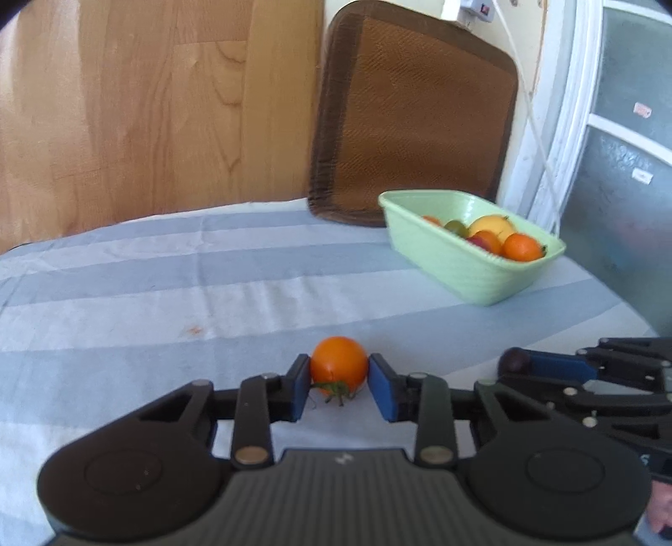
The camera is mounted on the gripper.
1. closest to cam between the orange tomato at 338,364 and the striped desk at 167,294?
The orange tomato, it seems.
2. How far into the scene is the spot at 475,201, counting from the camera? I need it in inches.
That's 15 in.
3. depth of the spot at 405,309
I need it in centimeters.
Roughly 24 cm from the viewpoint.
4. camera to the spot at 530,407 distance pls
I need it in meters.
Its depth is about 0.07 m.
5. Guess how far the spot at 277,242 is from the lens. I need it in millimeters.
Maybe 315 mm.
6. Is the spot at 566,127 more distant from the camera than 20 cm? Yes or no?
yes
